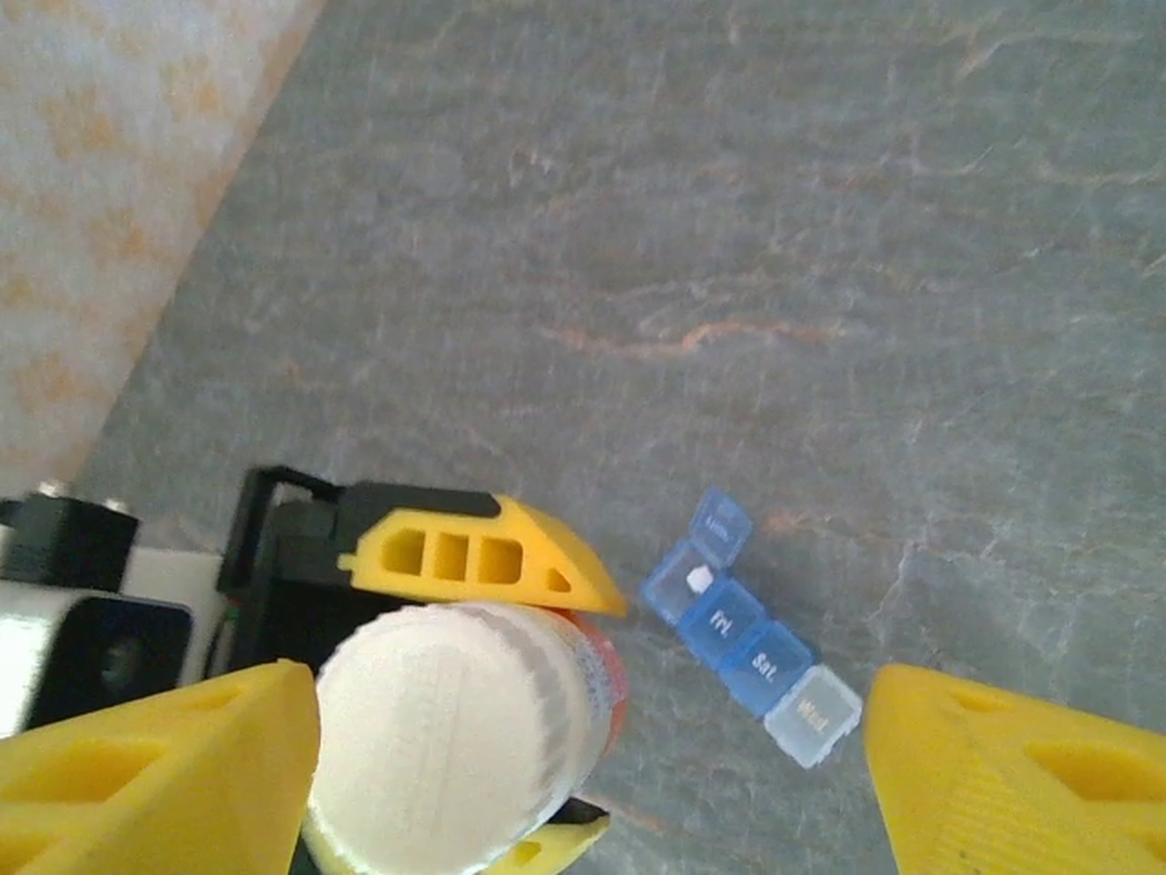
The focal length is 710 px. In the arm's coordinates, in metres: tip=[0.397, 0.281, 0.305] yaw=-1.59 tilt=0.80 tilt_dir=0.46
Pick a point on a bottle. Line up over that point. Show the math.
Bottle: at (470, 711)
Going straight down, the gripper lands at: (841, 630)
Error right in the picture ≈ -0.024 m
Error up in the picture ≈ -0.003 m
Picture right, in the arm's axes = (cos(yaw), sin(yaw)) = (cos(-1.59), sin(-1.59)) = (-0.019, -1.000)
Picture up, in the arm's axes = (-sin(yaw), cos(yaw)) = (1.000, -0.019)
Move = error right · picture right + error up · picture up = -0.024 · (-0.019, -1.000) + (-0.003) · (1.000, -0.019) = (-0.003, 0.024) m
Target = tip + move = (0.397, 0.281) + (-0.003, 0.024) = (0.394, 0.305) m
Distance to move = √((-0.003)² + 0.024²) = 0.024 m
Lined up before the move (within 0.02 m)? 0.024 ≥ 0.02, so no
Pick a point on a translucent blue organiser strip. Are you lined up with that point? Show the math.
Translucent blue organiser strip: at (767, 666)
Going straight down, the gripper lands at: (841, 630)
Error right in the picture ≈ -0.032 m
Error up in the picture ≈ -0.016 m
Picture right, in the arm's axes = (cos(yaw), sin(yaw)) = (cos(-1.59), sin(-1.59)) = (-0.019, -1.000)
Picture up, in the arm's axes = (-sin(yaw), cos(yaw)) = (1.000, -0.019)
Move = error right · picture right + error up · picture up = -0.032 · (-0.019, -1.000) + (-0.016) · (1.000, -0.019) = (-0.015, 0.032) m
Target = tip + move = (0.397, 0.281) + (-0.015, 0.032) = (0.382, 0.313) m
Distance to move = √((-0.015)² + 0.032²) = 0.035 m
Lined up (within 0.02 m)? 0.035 ≥ 0.02, so no
